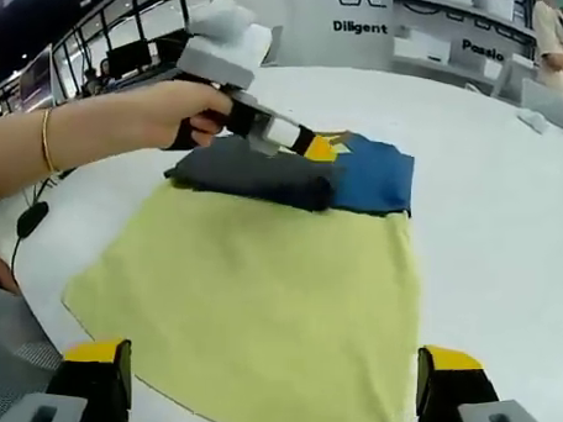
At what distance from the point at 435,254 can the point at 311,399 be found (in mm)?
180

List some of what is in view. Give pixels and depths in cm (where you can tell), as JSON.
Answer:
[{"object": "blue chest band", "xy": [371, 174]}, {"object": "dark sleeve", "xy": [253, 174], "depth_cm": 35.4}, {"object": "white table", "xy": [526, 239]}]

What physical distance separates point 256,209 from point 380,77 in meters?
0.810

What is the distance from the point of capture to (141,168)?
0.438 m

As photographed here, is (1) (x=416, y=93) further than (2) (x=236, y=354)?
Yes

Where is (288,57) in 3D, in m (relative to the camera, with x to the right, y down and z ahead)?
(0.090, -1.608, 2.381)

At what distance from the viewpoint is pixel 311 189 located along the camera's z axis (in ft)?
1.041

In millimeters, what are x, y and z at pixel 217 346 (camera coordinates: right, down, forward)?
(-50, 107, 182)

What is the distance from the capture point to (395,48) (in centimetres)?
154.4

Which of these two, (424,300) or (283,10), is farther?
(283,10)

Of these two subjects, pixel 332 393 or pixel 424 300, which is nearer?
pixel 332 393

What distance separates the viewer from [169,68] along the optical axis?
2000mm

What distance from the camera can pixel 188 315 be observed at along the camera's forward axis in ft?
0.672

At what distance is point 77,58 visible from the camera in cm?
342.5

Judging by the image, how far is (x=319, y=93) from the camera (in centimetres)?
66.1

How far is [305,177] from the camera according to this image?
0.338 meters

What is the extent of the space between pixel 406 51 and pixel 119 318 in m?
2.204

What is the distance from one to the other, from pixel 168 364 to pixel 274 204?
208mm
